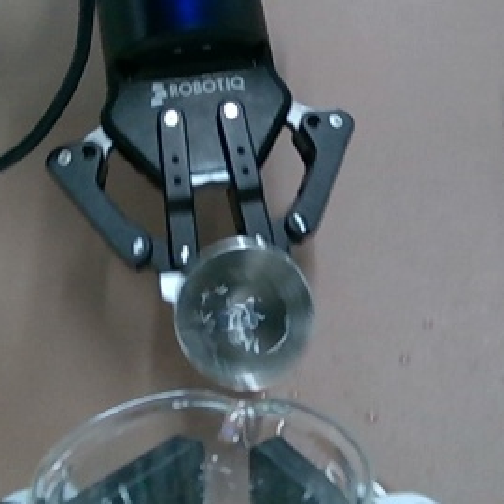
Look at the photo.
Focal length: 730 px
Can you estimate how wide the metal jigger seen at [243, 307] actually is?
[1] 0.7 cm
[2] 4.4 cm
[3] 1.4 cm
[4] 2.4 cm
[2] 4.4 cm
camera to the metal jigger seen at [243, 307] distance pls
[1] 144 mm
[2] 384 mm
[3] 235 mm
[3] 235 mm
